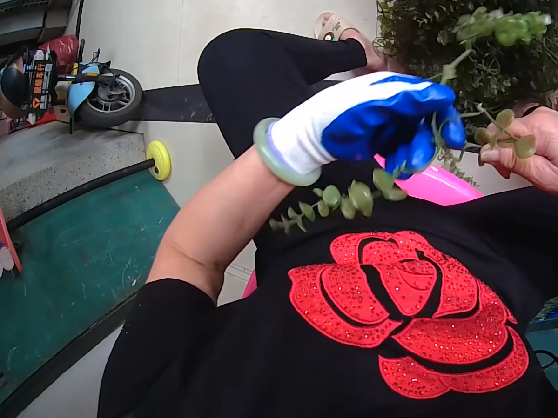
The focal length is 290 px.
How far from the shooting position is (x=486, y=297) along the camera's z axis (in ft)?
0.614

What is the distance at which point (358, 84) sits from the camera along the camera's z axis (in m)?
0.193

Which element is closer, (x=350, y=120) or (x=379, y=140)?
(x=350, y=120)

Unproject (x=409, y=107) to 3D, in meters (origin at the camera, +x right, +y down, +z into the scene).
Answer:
(0.086, -0.070, 0.171)

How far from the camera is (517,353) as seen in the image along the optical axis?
0.132m

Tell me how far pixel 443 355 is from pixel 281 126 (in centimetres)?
21.7

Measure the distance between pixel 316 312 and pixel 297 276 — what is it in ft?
0.127

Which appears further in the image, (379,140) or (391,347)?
(379,140)

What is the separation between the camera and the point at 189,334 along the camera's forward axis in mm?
1696

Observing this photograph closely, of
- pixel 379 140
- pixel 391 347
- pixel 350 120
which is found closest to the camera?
pixel 391 347

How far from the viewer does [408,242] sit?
9.80 inches

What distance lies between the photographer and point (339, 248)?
0.271 m

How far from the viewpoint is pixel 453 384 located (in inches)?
5.53

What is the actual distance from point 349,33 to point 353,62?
11.9cm

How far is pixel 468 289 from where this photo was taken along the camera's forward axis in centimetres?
19.2

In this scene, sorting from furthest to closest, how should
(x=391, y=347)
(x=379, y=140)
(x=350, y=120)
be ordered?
1. (x=379, y=140)
2. (x=350, y=120)
3. (x=391, y=347)

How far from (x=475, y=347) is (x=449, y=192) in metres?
0.311

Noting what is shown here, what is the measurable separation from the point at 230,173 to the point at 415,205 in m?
0.213

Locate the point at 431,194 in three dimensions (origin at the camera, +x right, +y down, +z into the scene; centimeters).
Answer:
(23.3, -2.1, 39.5)

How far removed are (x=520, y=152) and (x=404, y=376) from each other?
177 millimetres

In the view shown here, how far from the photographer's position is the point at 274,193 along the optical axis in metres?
0.268

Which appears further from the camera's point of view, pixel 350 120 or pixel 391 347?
pixel 350 120

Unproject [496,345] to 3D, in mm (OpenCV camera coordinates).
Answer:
(145, 105, 142)
